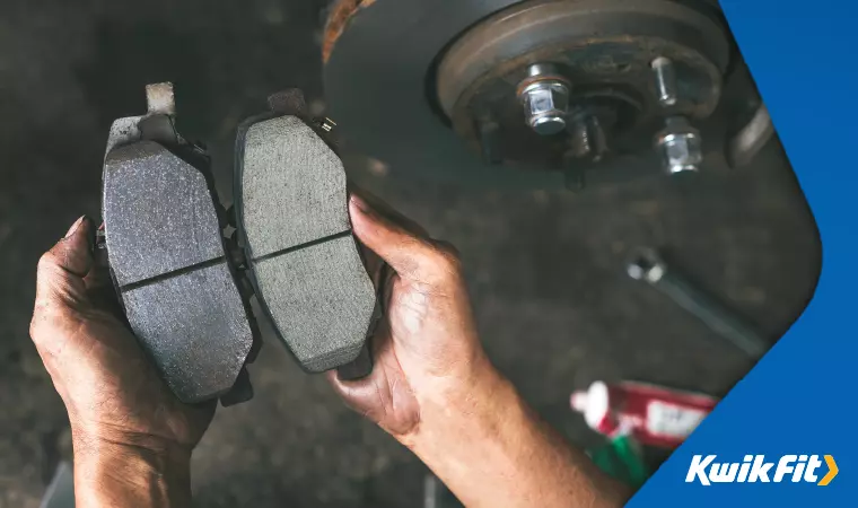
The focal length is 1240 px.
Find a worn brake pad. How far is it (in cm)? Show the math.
Location: (174, 261)
Opposite edges: (131, 119), (215, 396)
Span in pixels = √((215 − 131)² + (396 − 119)²) = 289 px
Real span ≈ 12.8 cm
Depth = focal length × real span ÷ span in pixels = 1240 × 12.8 ÷ 289 = 54.9 cm
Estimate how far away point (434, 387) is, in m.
0.632
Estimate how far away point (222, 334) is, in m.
0.560
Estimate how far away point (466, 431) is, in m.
0.644
